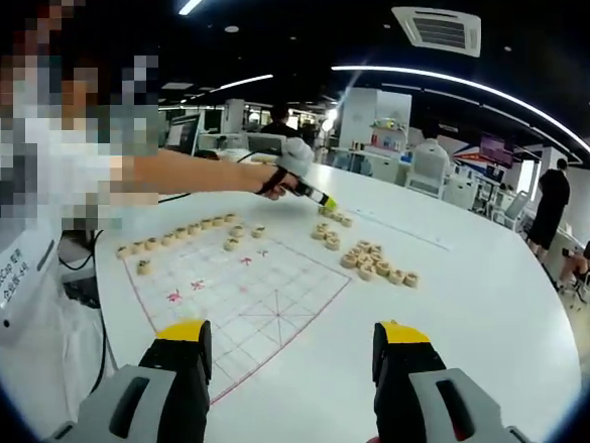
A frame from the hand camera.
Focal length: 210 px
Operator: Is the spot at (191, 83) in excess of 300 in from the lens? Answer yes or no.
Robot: no
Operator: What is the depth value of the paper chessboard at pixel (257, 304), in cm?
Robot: It's roughly 24.0 cm from the lens.
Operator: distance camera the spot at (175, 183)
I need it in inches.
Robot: Roughly 13.0 in.
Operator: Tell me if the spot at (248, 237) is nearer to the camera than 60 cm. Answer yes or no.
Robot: yes
